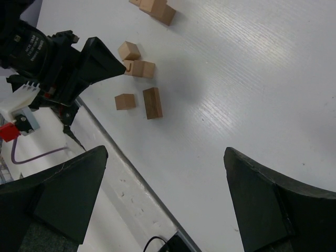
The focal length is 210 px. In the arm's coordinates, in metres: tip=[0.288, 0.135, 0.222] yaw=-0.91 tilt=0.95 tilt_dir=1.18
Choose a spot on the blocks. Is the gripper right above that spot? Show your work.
Blocks: at (138, 68)
Going straight down, the gripper lands at: (246, 127)
Gap right in the image: about -0.197 m
Gap up in the image: about 0.105 m
Image right, in the arm's axes = (cos(yaw), sin(yaw)) = (cos(-0.91), sin(-0.91)) = (0.614, -0.790)
Image up, in the arm's axes = (-sin(yaw), cos(yaw)) = (0.790, 0.614)
Move = gap right * image right + gap up * image up = -0.197 * (0.614, -0.790) + 0.105 * (0.790, 0.614) = (-0.038, 0.220) m
New position = tip + move = (0.288, 0.135) + (-0.038, 0.220) = (0.250, 0.355) m
Distance to move = sqrt((-0.038)^2 + 0.220^2) = 0.223 m
Lined up (within 0.02 m)? 0.223 >= 0.02, so no
